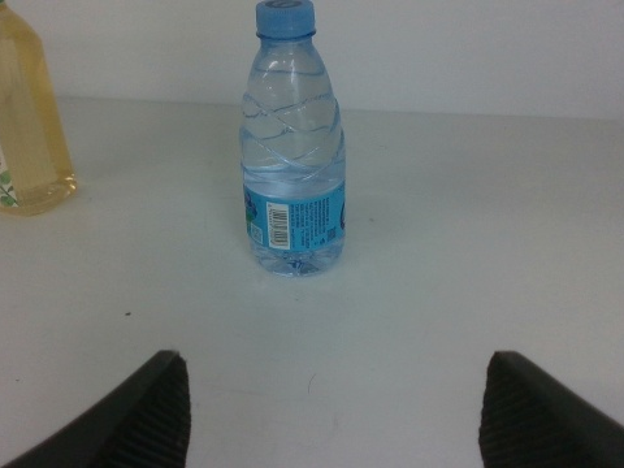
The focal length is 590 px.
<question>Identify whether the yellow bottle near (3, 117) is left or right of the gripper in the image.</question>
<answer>left</answer>
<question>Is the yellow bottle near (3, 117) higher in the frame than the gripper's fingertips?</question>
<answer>yes</answer>
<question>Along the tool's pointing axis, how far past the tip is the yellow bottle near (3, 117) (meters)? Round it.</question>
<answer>0.32</answer>
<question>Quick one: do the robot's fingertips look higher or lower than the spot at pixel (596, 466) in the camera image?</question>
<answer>higher</answer>
